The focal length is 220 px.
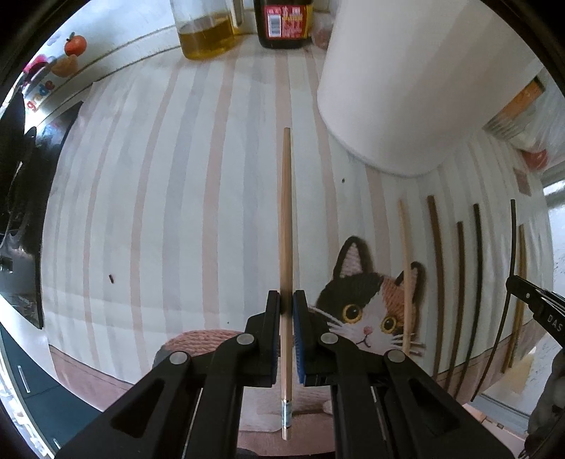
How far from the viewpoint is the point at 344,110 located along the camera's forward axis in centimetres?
14.4

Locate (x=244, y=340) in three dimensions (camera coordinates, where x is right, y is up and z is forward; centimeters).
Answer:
(-1.6, -4.0, 7.7)

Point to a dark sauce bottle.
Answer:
[284, 25]

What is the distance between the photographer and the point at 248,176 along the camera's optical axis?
180mm

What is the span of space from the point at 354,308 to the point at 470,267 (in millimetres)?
152

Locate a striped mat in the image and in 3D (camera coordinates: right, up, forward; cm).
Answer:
(176, 194), at (-9.9, 4.1, 17.6)

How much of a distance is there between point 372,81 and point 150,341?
0.890 feet

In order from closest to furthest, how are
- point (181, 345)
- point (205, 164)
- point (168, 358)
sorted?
1. point (168, 358)
2. point (181, 345)
3. point (205, 164)

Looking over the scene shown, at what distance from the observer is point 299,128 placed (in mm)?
189

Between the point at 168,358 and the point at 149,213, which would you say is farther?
the point at 149,213

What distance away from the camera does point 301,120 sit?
0.624ft

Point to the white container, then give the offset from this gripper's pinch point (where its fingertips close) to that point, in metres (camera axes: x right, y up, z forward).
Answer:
[399, 88], offset (0.068, 0.125, -0.038)

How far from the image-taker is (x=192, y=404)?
0.177 ft

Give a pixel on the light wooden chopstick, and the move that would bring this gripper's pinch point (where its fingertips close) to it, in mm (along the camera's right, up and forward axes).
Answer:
(286,247), offset (1, 30, -1)

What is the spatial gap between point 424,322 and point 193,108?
0.33 metres

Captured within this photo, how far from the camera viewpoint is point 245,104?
7.53 inches

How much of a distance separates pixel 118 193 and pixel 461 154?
0.41m

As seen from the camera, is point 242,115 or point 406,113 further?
point 242,115

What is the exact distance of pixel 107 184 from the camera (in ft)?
0.57

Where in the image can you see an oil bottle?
[207,31]

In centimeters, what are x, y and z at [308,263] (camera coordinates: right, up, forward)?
(1.8, -1.9, 17.2)

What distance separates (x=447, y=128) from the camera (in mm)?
102
